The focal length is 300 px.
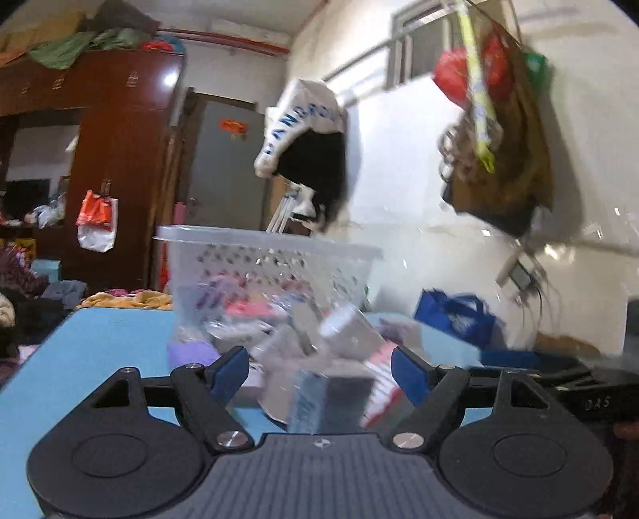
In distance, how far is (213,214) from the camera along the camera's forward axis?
8.597ft

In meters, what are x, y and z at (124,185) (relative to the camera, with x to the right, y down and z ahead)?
(-1.557, -0.796, 1.912)

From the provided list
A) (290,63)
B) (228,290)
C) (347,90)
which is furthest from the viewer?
(290,63)

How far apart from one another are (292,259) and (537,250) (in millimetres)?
678

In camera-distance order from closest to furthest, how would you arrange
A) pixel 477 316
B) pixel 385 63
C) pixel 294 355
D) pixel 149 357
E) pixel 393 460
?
pixel 393 460
pixel 294 355
pixel 149 357
pixel 477 316
pixel 385 63

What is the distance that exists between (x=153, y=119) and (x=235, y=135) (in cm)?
84.7

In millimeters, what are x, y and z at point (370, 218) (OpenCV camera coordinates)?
(230, -296, 1310)

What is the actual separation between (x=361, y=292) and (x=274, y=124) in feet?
3.954

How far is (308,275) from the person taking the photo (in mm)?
349

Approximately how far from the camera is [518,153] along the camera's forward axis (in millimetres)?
500

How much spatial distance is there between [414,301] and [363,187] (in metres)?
0.625

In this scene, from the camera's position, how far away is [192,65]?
2.273 metres

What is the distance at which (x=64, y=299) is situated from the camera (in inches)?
38.08

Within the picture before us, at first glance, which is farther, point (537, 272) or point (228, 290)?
point (537, 272)

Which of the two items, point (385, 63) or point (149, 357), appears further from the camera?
point (385, 63)

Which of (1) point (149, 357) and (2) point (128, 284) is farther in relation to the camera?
(2) point (128, 284)

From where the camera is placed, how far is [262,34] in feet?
7.683

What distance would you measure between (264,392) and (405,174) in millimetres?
1111

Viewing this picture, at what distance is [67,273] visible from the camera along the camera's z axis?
70.43 inches

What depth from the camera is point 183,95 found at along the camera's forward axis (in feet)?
7.636

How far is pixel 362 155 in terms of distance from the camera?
1380 mm

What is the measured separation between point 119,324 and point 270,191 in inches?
106.05

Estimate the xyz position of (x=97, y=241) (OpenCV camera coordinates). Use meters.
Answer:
(-1.746, -0.341, 1.849)
